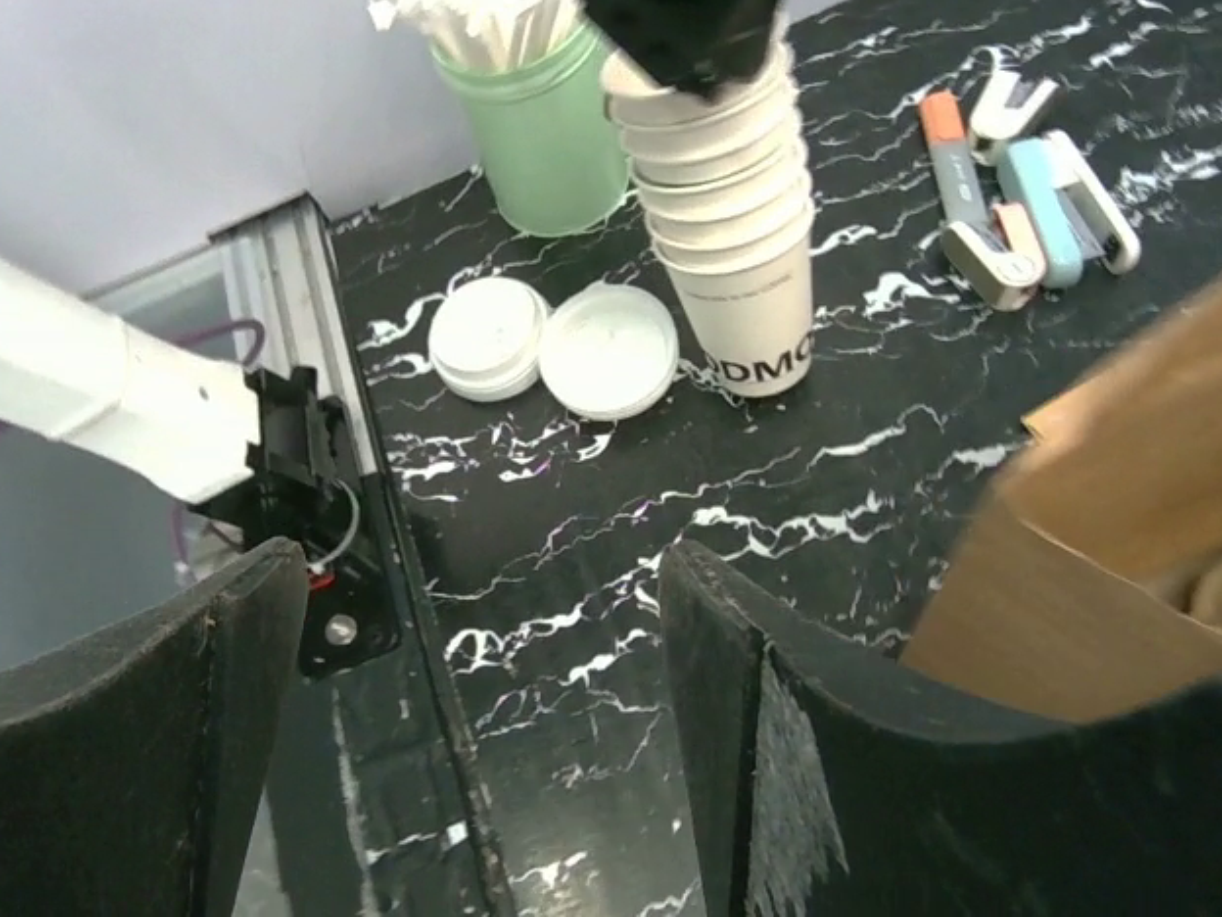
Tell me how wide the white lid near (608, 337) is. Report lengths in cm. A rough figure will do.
9 cm
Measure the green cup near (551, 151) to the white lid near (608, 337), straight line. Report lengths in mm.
132 mm
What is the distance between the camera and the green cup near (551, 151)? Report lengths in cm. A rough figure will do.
57 cm
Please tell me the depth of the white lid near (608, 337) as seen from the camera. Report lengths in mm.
562 mm
